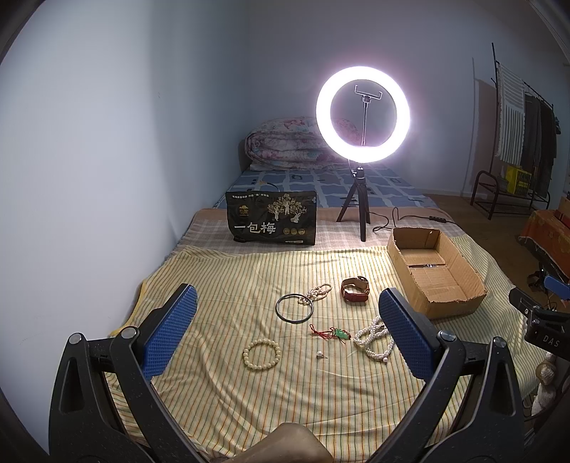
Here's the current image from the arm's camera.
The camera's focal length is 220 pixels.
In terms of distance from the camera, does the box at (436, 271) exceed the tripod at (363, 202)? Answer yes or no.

no

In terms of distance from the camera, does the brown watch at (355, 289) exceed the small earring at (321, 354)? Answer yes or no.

yes

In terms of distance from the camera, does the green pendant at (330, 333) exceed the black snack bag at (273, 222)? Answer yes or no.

no

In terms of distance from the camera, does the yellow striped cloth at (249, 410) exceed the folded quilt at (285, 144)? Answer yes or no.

no

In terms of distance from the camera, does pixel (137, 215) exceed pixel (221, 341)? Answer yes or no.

yes

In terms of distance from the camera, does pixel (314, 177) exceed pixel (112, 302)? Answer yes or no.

yes

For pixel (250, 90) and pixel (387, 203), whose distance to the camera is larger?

pixel (250, 90)

